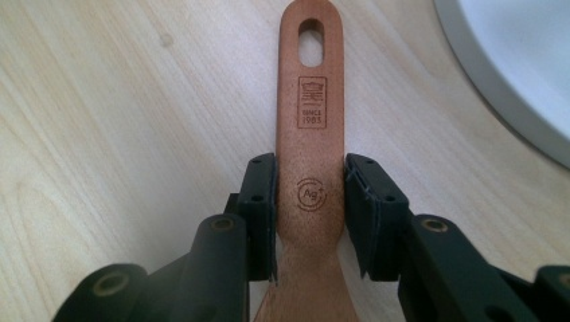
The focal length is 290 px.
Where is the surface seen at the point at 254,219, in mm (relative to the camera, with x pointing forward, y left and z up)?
(72, 7, -15)

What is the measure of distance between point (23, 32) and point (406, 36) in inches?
6.35

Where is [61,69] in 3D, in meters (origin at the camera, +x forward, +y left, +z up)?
(0.122, 0.094, 0.038)

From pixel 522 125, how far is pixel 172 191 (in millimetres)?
136

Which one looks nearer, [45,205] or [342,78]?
[342,78]

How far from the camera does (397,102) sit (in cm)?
11.6

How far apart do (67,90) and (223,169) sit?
7.4cm

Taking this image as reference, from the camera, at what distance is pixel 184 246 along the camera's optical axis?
11.3 cm

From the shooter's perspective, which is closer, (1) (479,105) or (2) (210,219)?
(2) (210,219)

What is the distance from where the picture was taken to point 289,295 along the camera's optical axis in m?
0.08

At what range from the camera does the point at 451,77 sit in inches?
4.60

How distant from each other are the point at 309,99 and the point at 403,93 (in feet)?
0.15

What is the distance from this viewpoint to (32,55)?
12.3 centimetres

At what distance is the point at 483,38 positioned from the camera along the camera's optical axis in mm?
106

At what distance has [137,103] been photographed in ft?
0.39

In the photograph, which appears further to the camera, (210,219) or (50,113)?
(50,113)

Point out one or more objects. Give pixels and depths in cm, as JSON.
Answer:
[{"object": "flat wooden handle", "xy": [309, 121], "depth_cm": 9.2}]

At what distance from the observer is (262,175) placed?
83 mm
